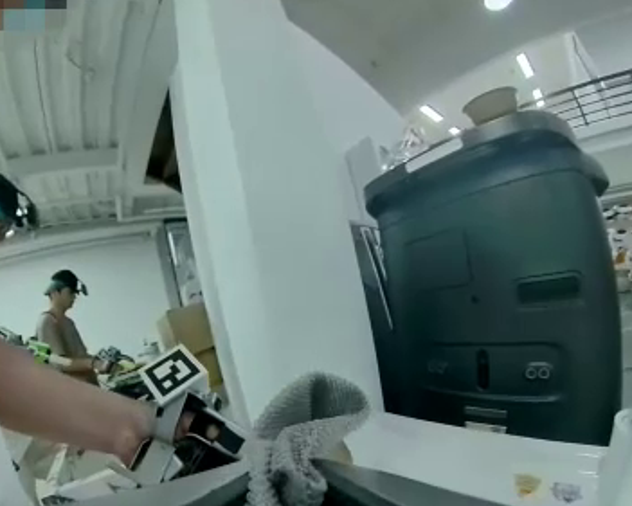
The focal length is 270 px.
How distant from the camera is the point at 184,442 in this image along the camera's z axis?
8.40 inches

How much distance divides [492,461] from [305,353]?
0.349m

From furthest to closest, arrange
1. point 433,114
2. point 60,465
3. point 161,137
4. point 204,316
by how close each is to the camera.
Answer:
point 433,114, point 161,137, point 204,316, point 60,465

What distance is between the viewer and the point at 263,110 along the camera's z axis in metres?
0.535

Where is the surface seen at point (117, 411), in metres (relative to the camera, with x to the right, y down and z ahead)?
(-0.215, 0.159, 0.213)

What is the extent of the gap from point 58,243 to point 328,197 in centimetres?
338.9

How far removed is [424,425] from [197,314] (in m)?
1.284

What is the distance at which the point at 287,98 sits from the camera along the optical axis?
590mm

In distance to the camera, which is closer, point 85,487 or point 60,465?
point 85,487

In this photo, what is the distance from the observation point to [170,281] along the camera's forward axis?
2113mm

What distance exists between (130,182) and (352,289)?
2.768 metres

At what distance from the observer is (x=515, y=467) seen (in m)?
0.259

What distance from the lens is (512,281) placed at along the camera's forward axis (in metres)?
0.480

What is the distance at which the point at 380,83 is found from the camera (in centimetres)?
337.2

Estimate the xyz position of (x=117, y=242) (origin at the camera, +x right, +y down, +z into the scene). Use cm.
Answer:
(-232.9, -24.3, 282.1)

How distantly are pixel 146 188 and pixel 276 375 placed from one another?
2909mm

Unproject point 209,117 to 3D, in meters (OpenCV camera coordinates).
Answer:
(-0.213, -0.292, 0.546)

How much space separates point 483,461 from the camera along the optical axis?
0.959 ft

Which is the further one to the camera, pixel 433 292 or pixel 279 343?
pixel 433 292

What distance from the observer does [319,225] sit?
0.545m

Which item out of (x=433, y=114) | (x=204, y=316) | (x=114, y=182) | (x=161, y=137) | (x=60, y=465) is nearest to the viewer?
(x=60, y=465)

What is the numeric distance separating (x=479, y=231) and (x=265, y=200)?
0.425 meters

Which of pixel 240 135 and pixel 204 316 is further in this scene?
pixel 204 316
